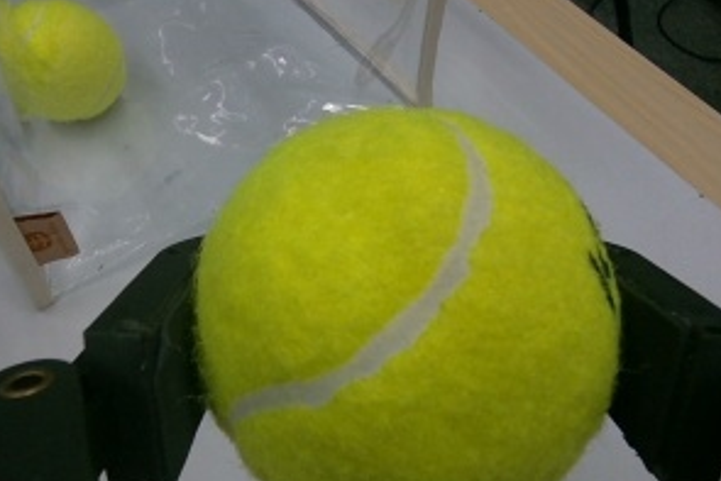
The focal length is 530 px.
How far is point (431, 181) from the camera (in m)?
0.066
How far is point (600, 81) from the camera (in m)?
0.389
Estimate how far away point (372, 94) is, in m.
0.345
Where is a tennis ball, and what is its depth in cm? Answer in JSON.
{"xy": [409, 296], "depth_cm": 6.1}
